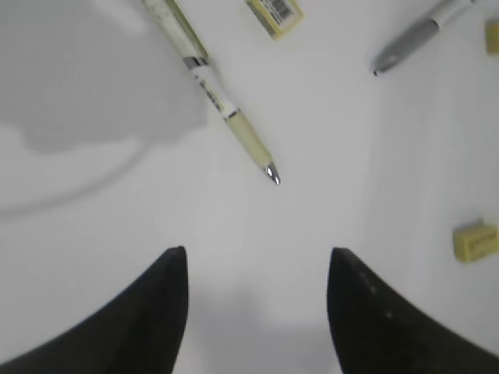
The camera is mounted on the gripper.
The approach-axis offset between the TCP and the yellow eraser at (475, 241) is 0.16 m.
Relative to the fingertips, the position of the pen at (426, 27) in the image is higher.
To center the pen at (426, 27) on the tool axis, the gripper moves 0.12 m right and 0.07 m up.
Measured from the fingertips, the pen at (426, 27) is 0.23 m away.
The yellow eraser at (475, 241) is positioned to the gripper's right.
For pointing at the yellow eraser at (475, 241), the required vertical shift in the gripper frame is down.
